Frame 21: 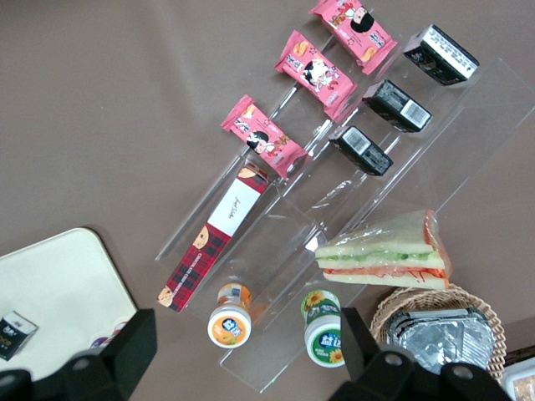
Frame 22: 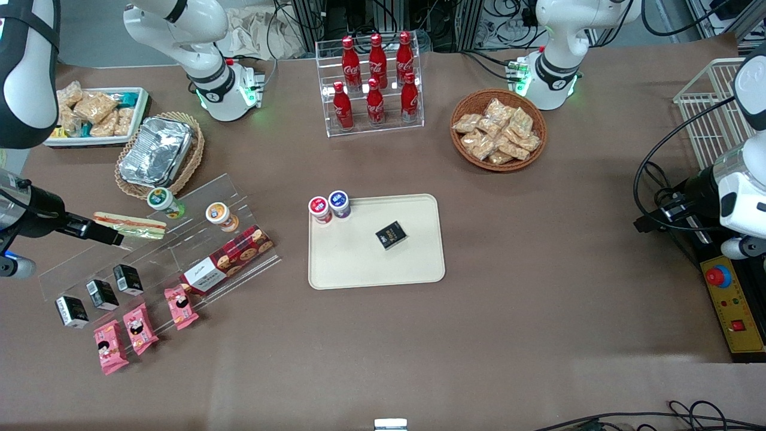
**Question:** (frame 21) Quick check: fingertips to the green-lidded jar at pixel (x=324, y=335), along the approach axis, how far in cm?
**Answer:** ~17.5 centimetres.

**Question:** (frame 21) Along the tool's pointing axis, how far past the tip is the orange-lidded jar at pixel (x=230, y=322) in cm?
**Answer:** ~23.8 centimetres.

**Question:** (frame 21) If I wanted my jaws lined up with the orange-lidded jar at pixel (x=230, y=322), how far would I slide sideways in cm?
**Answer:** 4.4 centimetres to the left.

